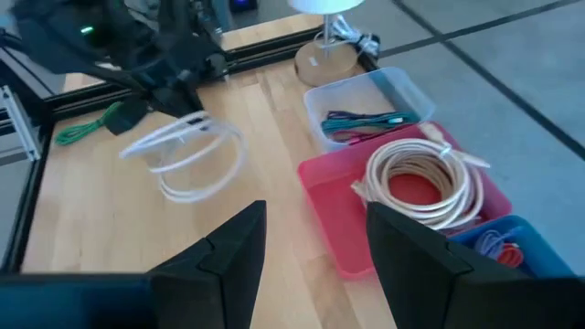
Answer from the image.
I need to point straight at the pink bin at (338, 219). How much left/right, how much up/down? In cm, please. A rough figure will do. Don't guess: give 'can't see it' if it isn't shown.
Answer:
7 to the right, 20 down
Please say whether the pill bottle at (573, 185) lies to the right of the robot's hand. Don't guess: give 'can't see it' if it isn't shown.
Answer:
can't see it
